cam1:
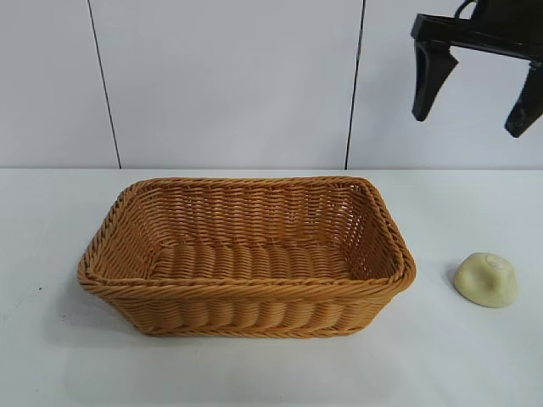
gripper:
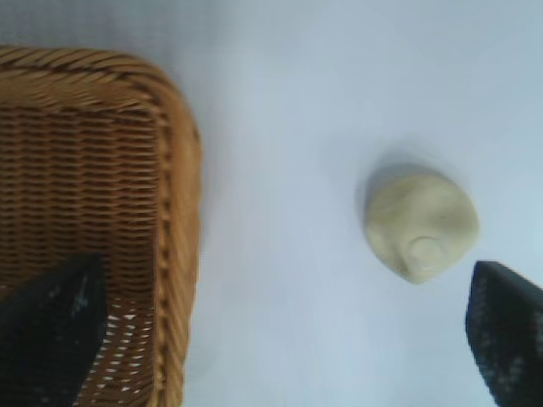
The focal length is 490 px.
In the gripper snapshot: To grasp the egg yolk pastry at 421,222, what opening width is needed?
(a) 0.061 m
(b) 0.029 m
a
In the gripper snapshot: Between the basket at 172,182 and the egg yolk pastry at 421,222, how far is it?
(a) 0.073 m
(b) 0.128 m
b
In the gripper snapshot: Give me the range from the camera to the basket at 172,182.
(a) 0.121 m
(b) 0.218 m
b
